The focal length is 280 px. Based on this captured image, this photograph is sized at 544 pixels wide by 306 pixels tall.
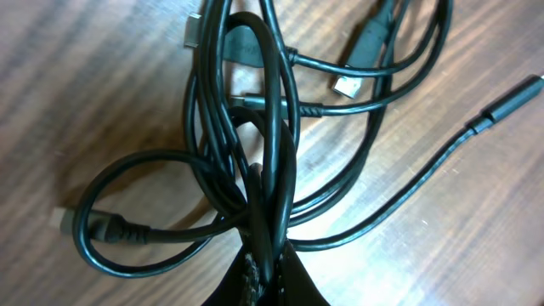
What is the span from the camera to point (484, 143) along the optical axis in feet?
0.65

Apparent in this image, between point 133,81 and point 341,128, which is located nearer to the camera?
point 133,81

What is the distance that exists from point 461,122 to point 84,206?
0.725ft

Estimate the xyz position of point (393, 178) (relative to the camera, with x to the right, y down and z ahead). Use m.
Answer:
(0.078, 0.016, 0.178)

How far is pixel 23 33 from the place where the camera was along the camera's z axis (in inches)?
3.90

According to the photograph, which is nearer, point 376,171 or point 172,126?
point 172,126

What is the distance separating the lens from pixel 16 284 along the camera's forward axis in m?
0.12

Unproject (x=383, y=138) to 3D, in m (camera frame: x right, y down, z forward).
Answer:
(0.067, -0.009, 0.166)

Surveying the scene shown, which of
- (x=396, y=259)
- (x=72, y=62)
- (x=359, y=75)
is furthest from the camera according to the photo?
(x=396, y=259)

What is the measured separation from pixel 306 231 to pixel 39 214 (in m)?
0.13

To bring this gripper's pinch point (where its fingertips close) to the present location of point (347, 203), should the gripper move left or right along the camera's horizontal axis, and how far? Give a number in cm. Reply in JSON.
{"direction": "right", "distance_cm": 4.7}

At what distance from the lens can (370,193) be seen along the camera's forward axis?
0.17m

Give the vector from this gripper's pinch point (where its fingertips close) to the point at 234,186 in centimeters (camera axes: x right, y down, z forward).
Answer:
(-1.6, -2.0, 2.4)

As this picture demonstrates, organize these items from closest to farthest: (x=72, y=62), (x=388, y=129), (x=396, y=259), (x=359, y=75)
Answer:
(x=72, y=62) < (x=359, y=75) < (x=388, y=129) < (x=396, y=259)

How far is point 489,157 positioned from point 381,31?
13.9cm

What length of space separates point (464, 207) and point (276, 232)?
196mm

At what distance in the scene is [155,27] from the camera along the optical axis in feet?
0.37

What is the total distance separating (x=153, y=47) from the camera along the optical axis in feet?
0.37

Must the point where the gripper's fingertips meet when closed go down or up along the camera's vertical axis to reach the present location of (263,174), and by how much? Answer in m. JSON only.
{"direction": "up", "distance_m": 0.027}

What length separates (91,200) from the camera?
0.11m

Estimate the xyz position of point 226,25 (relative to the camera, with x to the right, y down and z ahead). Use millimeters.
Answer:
(-19, -53, 113)

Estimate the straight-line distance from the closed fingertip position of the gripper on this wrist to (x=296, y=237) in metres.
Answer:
0.07

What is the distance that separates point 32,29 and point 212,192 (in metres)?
0.09

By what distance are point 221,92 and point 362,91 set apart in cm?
8.2

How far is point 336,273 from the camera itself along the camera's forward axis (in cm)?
18.3

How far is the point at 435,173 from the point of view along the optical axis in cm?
19.0
